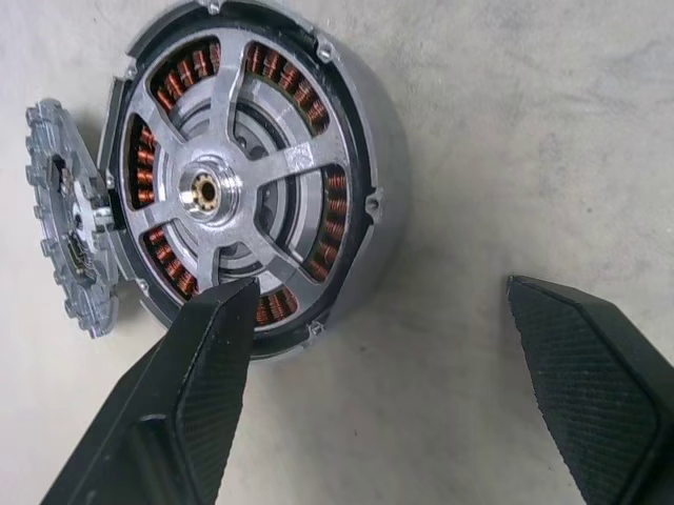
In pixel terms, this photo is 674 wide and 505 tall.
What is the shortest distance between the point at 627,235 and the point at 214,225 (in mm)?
100

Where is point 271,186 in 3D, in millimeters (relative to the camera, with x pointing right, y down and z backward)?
(-17, -18, -104)

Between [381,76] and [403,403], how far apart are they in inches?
3.65

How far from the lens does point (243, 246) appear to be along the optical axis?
11.3cm

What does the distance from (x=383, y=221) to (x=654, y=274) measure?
0.200ft

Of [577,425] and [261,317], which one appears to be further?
[261,317]

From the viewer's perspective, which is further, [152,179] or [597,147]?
[152,179]

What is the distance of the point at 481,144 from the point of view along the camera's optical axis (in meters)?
0.101

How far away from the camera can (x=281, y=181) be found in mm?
102

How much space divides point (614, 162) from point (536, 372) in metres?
0.049

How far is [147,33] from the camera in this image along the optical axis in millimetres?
108

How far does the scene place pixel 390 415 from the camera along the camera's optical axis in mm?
124

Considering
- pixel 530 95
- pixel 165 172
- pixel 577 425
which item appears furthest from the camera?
pixel 165 172

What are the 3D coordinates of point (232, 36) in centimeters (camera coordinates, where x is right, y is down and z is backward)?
(-2.6, -5.3, -9.9)

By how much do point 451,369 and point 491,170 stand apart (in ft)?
0.177

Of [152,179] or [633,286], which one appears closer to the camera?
[633,286]

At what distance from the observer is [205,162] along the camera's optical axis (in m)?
0.104

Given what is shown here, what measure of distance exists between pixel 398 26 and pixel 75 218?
0.130 meters

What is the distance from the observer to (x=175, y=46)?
0.352 feet

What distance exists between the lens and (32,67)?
17.9cm

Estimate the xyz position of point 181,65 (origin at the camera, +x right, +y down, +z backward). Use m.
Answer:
(-0.043, -0.051, -0.110)

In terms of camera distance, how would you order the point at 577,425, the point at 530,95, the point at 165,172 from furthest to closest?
the point at 165,172 → the point at 530,95 → the point at 577,425

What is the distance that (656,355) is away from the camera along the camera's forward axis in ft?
0.210
